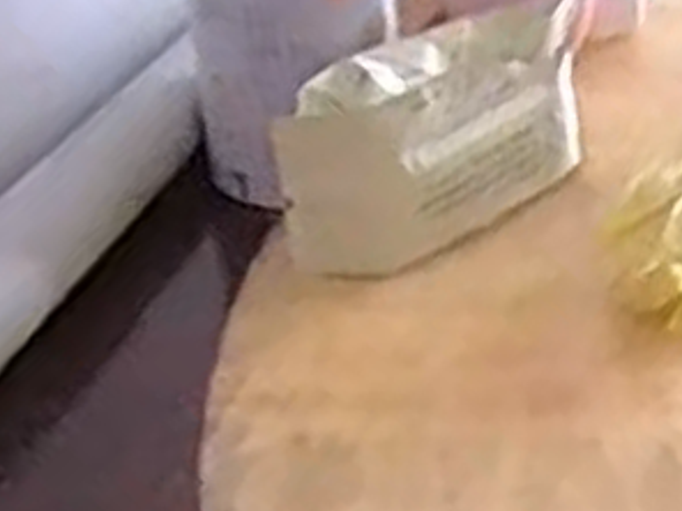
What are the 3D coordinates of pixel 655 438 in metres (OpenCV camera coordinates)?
(0.117, 0.068, 0.588)

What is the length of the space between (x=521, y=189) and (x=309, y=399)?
17.9 centimetres

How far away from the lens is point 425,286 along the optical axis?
0.690 meters

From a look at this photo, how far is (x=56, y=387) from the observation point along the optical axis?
686 mm

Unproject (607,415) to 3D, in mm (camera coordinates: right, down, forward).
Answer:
(102, 61, 605)

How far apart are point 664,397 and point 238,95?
252 mm

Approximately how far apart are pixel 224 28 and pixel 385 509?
0.266 m

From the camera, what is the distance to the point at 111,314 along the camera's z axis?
72.4 centimetres

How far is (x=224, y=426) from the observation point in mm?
612

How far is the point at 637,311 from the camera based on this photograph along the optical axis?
637 millimetres

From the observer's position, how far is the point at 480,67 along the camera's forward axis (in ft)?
2.365

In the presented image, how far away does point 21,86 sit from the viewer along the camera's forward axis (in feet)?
3.262

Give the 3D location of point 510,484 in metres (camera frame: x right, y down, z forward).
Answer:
(0.061, 0.082, 0.572)

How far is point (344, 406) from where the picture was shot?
0.619 meters

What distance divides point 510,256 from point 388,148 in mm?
80

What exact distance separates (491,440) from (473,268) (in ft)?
0.414

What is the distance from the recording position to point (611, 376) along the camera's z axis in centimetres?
62.7
